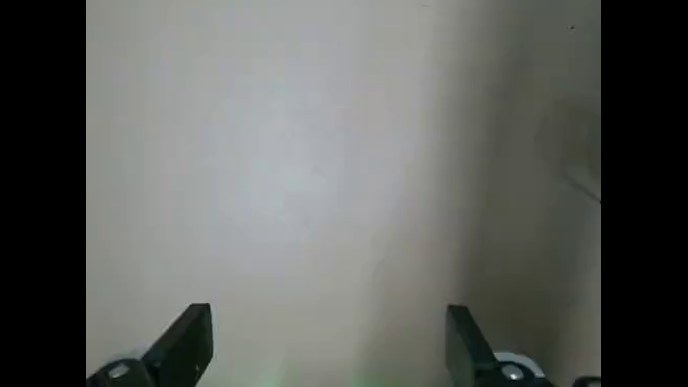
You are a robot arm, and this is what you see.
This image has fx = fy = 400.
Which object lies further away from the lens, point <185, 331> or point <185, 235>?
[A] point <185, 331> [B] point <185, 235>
[B] point <185, 235>
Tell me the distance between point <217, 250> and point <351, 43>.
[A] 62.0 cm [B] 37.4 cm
[B] 37.4 cm
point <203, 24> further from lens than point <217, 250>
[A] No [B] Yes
[A] No
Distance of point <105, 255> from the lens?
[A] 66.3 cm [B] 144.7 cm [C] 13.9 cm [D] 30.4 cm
[A] 66.3 cm
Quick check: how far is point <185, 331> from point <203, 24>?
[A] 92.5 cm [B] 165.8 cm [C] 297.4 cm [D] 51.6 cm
[D] 51.6 cm
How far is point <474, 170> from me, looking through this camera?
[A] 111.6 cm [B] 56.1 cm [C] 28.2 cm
[B] 56.1 cm
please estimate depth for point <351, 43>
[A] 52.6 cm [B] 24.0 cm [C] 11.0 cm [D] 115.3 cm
[A] 52.6 cm
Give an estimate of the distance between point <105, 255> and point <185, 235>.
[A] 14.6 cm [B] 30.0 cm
[A] 14.6 cm
